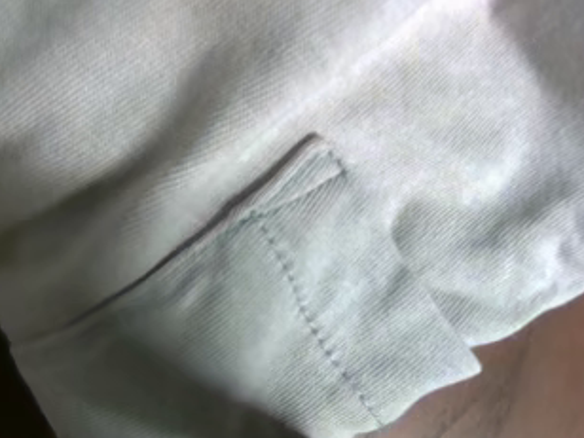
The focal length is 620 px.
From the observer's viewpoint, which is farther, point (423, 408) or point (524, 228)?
point (423, 408)

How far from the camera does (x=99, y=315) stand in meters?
0.078

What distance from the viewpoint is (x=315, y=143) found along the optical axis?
82 millimetres

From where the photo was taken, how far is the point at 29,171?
2.88 inches

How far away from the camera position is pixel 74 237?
75 mm

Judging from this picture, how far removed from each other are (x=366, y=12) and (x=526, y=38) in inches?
1.10

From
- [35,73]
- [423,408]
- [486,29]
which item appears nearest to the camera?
[35,73]

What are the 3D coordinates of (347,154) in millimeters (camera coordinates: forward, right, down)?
(85, 7, -8)

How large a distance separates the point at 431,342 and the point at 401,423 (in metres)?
0.067

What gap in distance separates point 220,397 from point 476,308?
4.1cm

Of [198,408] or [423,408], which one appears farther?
[423,408]

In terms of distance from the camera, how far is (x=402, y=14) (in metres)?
0.085

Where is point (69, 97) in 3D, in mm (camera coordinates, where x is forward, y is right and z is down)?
(72, -27, -15)

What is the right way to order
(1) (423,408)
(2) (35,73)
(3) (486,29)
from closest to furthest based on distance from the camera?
(2) (35,73) < (3) (486,29) < (1) (423,408)

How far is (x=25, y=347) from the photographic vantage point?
8.2 cm

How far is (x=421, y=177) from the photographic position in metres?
0.092

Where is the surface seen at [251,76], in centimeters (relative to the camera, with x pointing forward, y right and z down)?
(7.7, -0.5, -1.7)

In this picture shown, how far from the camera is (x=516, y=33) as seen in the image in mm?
96

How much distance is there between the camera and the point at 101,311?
0.078 m

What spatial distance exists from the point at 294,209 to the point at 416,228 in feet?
0.065

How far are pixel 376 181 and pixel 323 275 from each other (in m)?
0.015
